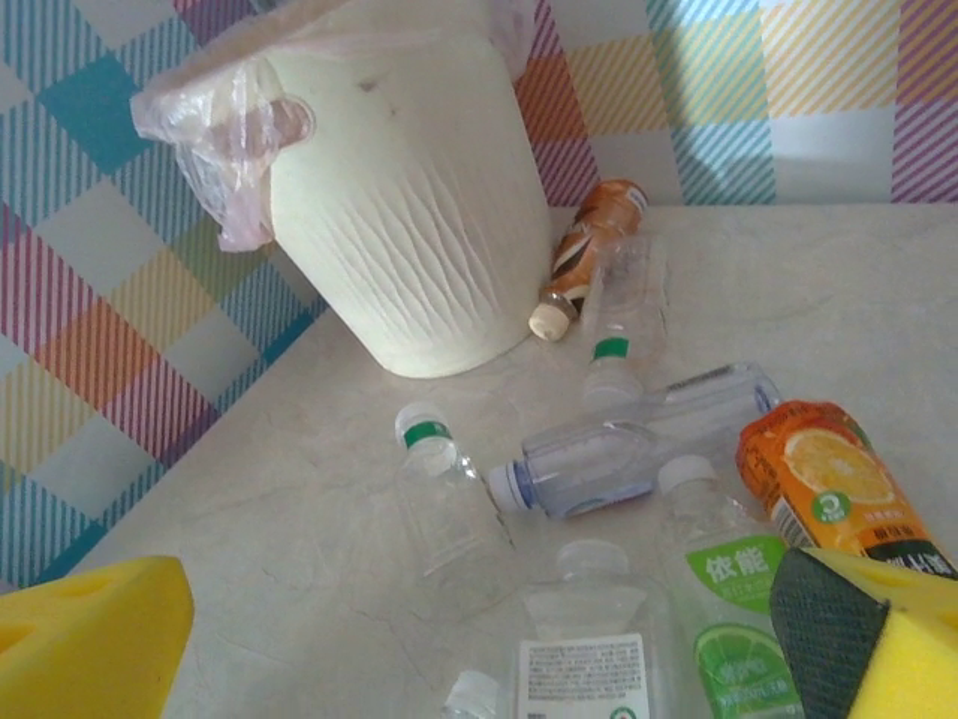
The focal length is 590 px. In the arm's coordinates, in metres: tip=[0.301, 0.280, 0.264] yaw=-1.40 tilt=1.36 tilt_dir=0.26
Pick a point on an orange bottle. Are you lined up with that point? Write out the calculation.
Orange bottle: at (806, 457)
Spot straight below the gripper: below the picture
Error right in the picture ≈ 0.099 m
Error up in the picture ≈ 0.143 m
Picture right, in the arm's axes = (cos(yaw), sin(yaw)) = (cos(-1.40), sin(-1.40)) = (0.170, -0.985)
Picture up, in the arm's axes = (-sin(yaw), cos(yaw)) = (0.985, 0.170)
Move = error right * picture right + error up * picture up = 0.099 * (0.170, -0.985) + 0.143 * (0.985, 0.170) = (0.158, -0.073) m
New position = tip + move = (0.301, 0.280) + (0.158, -0.073) = (0.459, 0.207) m
Distance to move = sqrt(0.158^2 + (-0.073)^2) = 0.174 m
Lined up (within 0.02 m)? 0.174 >= 0.02, so no
